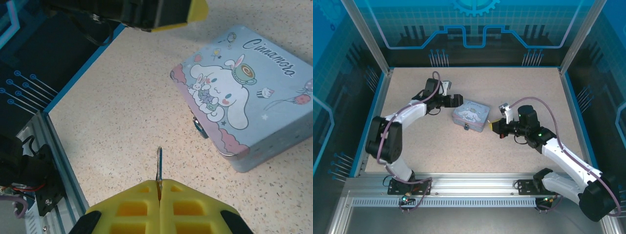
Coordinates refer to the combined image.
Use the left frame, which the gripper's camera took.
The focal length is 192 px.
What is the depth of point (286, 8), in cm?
34.7
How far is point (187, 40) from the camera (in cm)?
44.9
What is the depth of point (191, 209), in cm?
7.3
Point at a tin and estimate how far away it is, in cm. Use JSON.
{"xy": [244, 97], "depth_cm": 21.9}
